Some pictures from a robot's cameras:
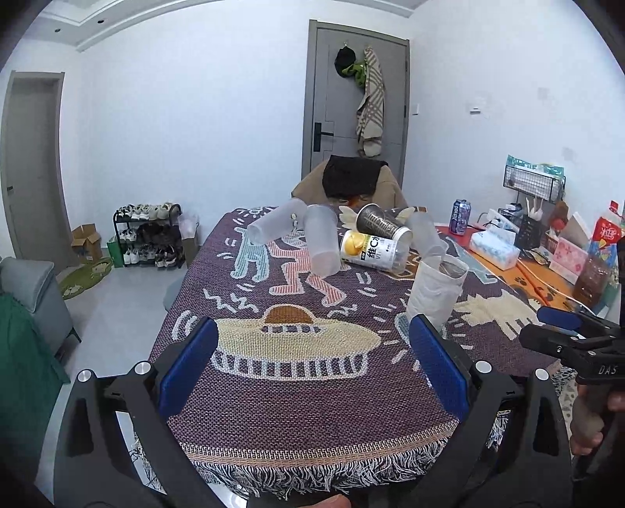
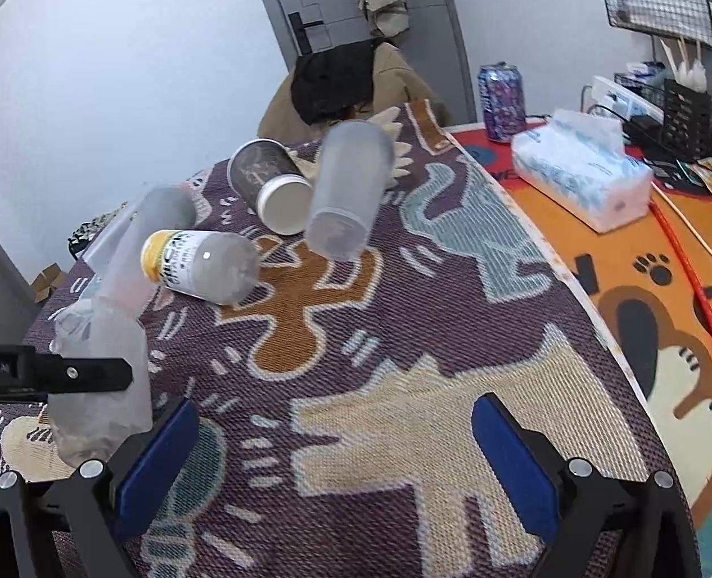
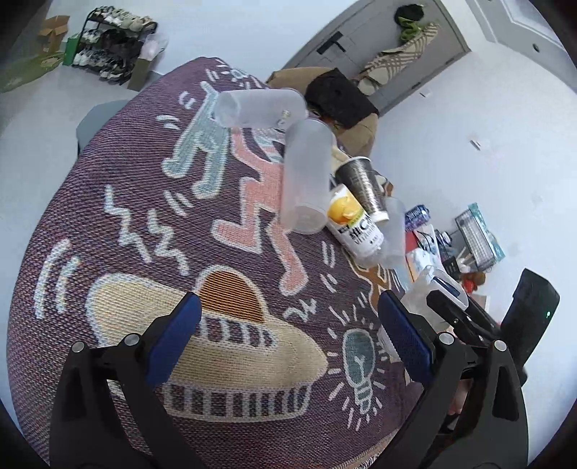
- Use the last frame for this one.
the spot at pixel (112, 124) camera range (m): 0.15
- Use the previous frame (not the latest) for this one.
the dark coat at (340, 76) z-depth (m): 0.84
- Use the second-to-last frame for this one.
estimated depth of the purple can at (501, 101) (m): 0.39
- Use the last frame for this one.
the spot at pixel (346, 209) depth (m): 0.31
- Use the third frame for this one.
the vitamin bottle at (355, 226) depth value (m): 0.31
